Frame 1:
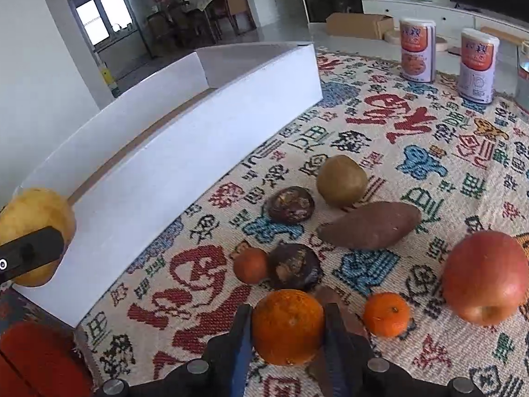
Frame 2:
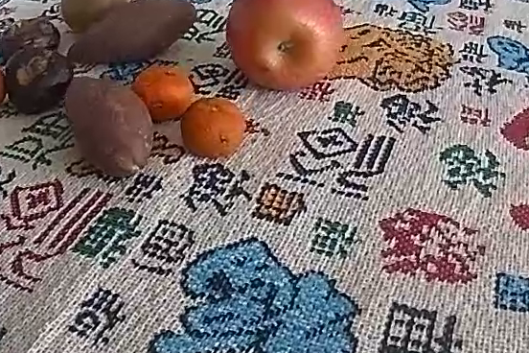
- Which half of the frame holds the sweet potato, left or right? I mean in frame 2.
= left
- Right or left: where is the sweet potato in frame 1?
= right
